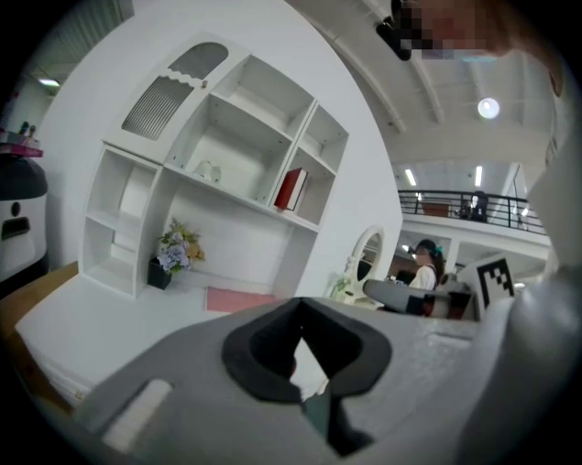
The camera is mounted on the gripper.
Question: How far into the scene is the spot at pixel (172,170), counting from the camera?
[A] 0.36 m
[B] 0.17 m
[C] 0.08 m
Answer: A

Question: Distance, the spot at pixel (362,269) to the spot at pixel (207,218)?
[A] 0.36 m
[B] 1.79 m
[C] 1.05 m
[D] 0.62 m
Answer: B

Question: ok so the spot at pixel (387,198) and the spot at pixel (407,143), which one is further away from the camera in this shot
[A] the spot at pixel (407,143)
[B] the spot at pixel (387,198)
Answer: A

Question: Can you tell how far the spot at pixel (407,144) is from the camera?
[A] 3.21 m
[B] 0.35 m
[C] 1.54 m
[D] 0.74 m
Answer: A

Question: Between the spot at pixel (245,180) and the spot at pixel (362,269), which is nearer the lens?
[A] the spot at pixel (362,269)
[B] the spot at pixel (245,180)
Answer: B

Question: Is the spot at pixel (207,218) more than 1.6 m from where the picture was taken?
[A] Yes
[B] No
Answer: B

